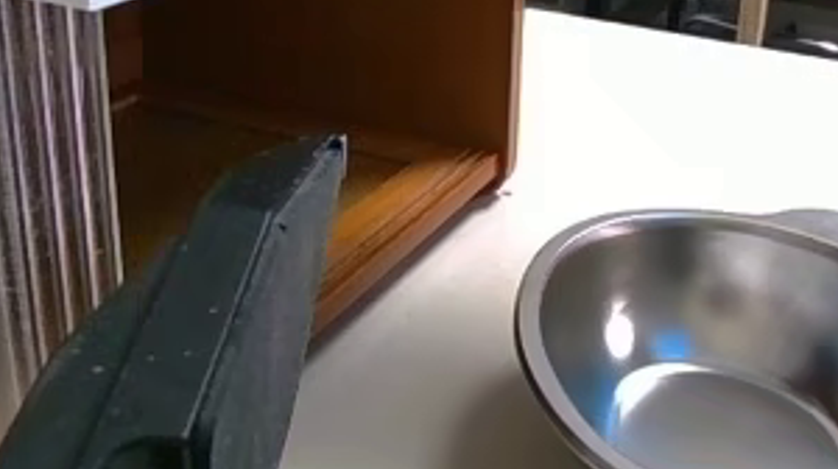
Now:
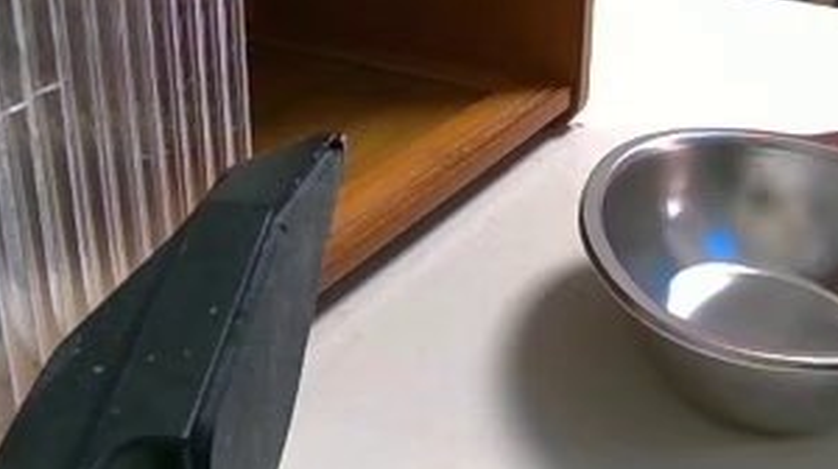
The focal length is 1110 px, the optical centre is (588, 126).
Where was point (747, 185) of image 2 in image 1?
[701, 277]
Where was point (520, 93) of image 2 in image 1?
[442, 164]
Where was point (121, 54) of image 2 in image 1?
out of view
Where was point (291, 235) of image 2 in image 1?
on the gripper
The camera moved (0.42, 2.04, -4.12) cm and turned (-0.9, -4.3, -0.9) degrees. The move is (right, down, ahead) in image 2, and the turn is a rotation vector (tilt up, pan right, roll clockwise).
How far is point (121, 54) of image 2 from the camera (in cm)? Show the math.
Match in image 1: out of view, so can't triangulate
Estimated depth ≈ 23.5 cm
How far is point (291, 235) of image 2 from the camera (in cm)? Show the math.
Match in image 1: it moves with the camera, so can't triangulate
Estimated depth ≈ 9.0 cm
